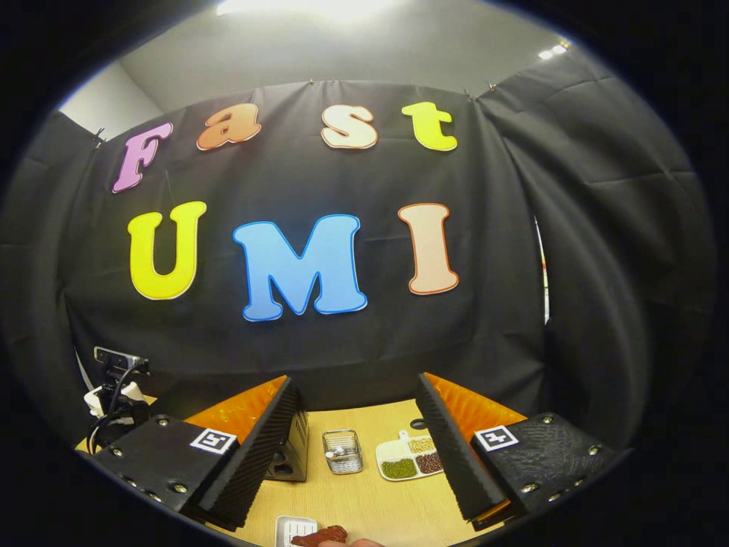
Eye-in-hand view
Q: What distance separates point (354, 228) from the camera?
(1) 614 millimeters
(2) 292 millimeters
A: 1
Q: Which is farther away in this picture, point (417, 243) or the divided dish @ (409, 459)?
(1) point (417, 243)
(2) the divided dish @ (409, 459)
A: 1
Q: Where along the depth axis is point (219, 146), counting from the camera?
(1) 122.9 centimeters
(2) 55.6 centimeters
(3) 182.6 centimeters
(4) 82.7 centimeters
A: 2
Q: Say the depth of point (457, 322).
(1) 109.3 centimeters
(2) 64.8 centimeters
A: 2
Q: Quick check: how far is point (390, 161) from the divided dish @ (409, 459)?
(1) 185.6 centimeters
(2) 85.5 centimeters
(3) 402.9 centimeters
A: 2
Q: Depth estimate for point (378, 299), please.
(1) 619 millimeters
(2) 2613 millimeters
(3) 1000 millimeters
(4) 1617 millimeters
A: 1
